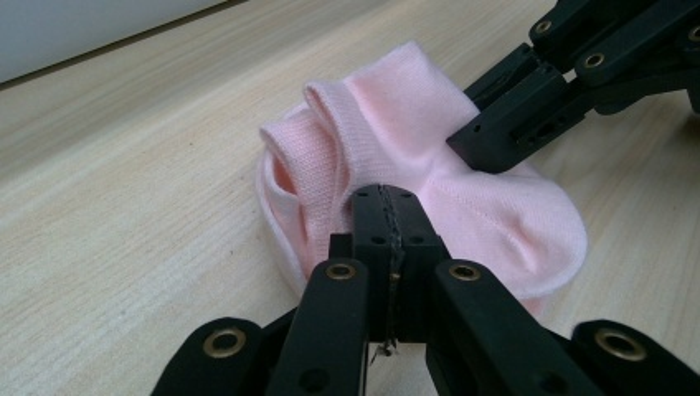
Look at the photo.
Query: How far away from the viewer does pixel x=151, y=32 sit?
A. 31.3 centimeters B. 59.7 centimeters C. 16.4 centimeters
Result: C
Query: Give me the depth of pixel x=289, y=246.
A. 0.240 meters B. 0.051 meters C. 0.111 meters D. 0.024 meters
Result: C
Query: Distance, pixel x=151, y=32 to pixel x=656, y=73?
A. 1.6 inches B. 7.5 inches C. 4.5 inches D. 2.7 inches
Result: B
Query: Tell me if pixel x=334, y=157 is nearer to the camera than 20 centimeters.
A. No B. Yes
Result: B
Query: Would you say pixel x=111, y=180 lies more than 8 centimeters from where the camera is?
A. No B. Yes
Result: B
